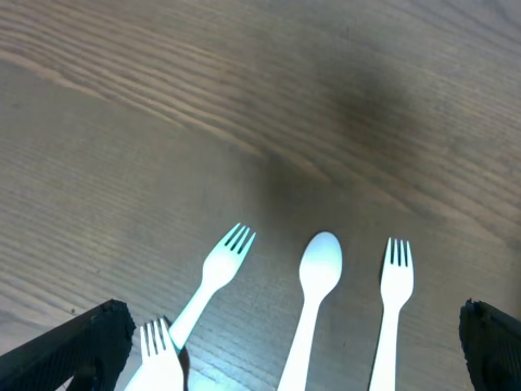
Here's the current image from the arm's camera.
Operator: gripper has to go right for the fork at (226, 256)?
Robot: No
Operator: gripper has to go right for the white spoon?
Robot: Yes
